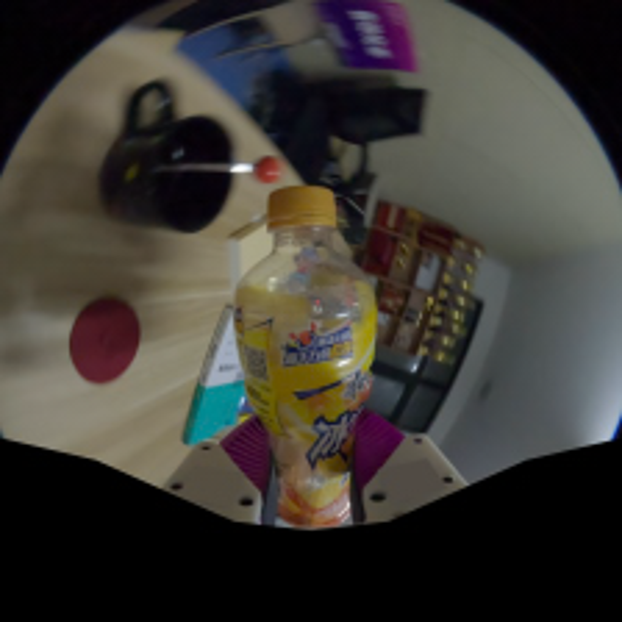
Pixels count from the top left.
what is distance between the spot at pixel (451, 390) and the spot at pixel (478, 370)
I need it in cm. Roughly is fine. 55
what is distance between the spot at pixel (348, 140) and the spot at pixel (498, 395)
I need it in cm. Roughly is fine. 339
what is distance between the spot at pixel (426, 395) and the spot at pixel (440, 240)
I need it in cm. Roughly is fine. 233
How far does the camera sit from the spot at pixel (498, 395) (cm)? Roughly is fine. 237
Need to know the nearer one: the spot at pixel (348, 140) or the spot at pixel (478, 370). spot at pixel (348, 140)
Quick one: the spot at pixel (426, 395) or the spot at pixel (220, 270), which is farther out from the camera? spot at pixel (426, 395)
